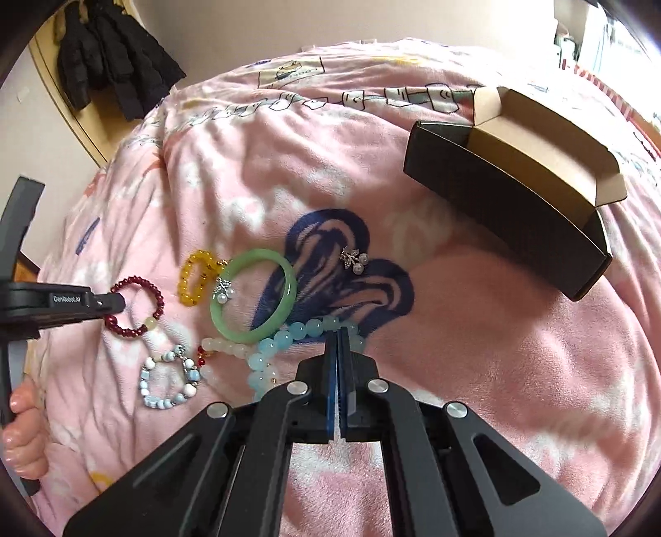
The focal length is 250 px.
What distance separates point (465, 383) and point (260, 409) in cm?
10.9

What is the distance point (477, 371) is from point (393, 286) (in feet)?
0.26

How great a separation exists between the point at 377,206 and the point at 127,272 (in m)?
0.27

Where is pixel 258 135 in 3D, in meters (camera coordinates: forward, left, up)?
(0.278, 0.095, 0.174)

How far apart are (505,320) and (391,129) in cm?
22.1

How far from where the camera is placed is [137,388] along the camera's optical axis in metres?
0.15

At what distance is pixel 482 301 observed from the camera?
133mm

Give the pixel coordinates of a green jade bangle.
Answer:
(253, 295)

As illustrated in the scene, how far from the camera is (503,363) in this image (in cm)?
11.3

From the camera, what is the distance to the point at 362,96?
0.30 metres

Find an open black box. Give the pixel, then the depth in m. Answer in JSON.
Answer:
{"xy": [517, 182], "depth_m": 0.103}

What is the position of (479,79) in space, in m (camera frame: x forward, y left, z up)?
(0.246, -0.218, 0.288)

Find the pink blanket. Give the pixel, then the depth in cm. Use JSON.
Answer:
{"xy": [475, 331], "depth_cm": 12.7}

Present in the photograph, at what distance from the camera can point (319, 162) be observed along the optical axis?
0.21m

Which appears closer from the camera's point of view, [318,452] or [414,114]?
[318,452]

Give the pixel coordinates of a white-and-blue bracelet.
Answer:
[167,380]

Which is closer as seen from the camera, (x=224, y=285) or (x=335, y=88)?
(x=224, y=285)

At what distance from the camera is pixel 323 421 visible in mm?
66

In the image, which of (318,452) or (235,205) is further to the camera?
(235,205)

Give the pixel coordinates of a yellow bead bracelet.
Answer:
[194, 279]

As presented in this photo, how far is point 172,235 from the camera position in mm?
236

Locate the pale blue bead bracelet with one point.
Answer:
[289, 335]

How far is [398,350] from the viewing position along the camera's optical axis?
0.14 metres
